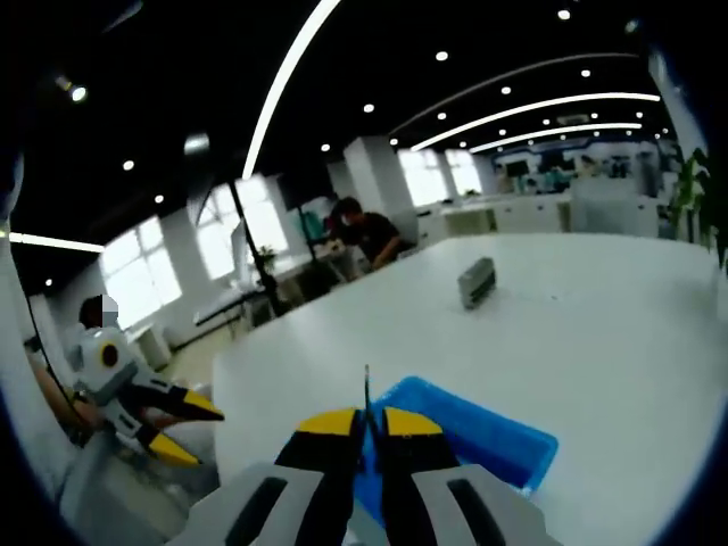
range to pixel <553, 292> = 37.8 centimeters
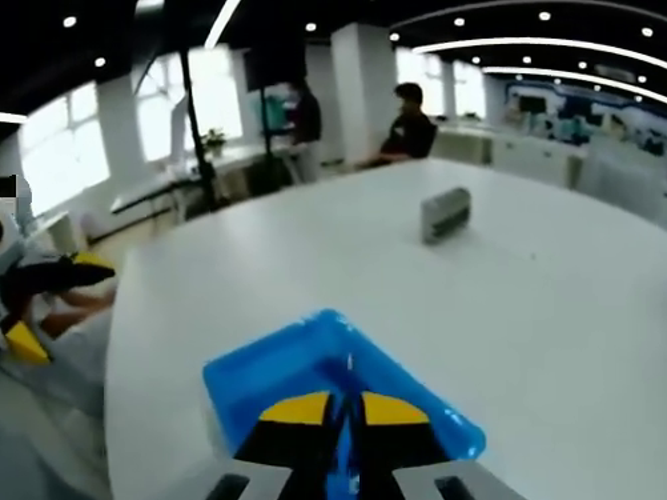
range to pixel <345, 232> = 51.4 centimeters
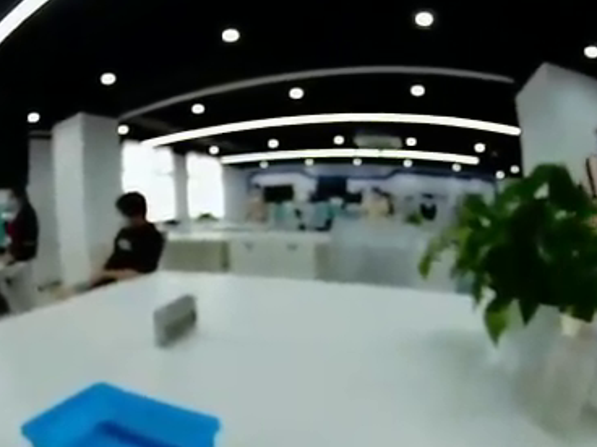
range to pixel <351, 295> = 97.6 centimeters
